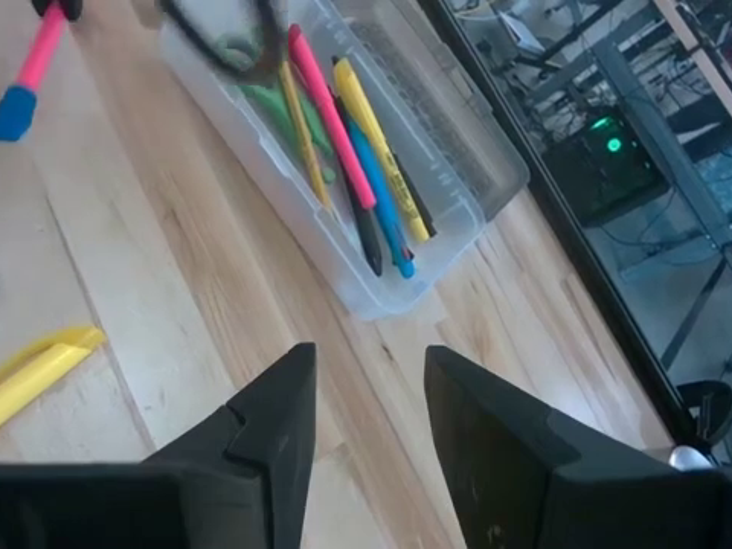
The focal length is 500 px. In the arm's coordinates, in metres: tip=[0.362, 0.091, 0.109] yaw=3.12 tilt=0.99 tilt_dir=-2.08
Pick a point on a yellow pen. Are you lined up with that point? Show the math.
Yellow pen: at (288, 86)
Where the gripper would land, going straight down: (170, 440)
Gap right in the image ≈ 0.038 m
Gap up in the image ≈ 0.215 m
Image right, in the arm's axes = (cos(yaw), sin(yaw)) = (cos(3.12), sin(3.12)) = (-1.000, 0.022)
Image up, in the arm's axes = (-sin(yaw), cos(yaw)) = (-0.022, -1.000)
Move = gap right × image right + gap up × image up = 0.038 × (-1.000, 0.022) + 0.215 × (-0.022, -1.000) = (-0.043, -0.214) m
Target = tip + move = (0.362, 0.091) + (-0.043, -0.214) = (0.319, -0.123) m
Distance to move = √((-0.043)² + (-0.214)²) = 0.218 m
Lined up (within 0.02 m)? 0.218 ≥ 0.02, so no
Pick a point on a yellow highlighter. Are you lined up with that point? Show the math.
Yellow highlighter: at (48, 359)
Where the gripper would land, going straight down: (170, 440)
Gap right in the image ≈ -0.052 m
Gap up in the image ≈ 0.022 m
Image right, in the arm's axes = (cos(yaw), sin(yaw)) = (cos(3.12), sin(3.12)) = (-1.000, 0.022)
Image up, in the arm's axes = (-sin(yaw), cos(yaw)) = (-0.022, -1.000)
Move = gap right × image right + gap up × image up = -0.052 × (-1.000, 0.022) + 0.022 × (-0.022, -1.000) = (0.052, -0.023) m
Target = tip + move = (0.362, 0.091) + (0.052, -0.023) = (0.414, 0.068) m
Distance to move = √(0.052² + (-0.023)²) = 0.057 m
Lined up (within 0.02 m)? 0.057 ≥ 0.02, so no
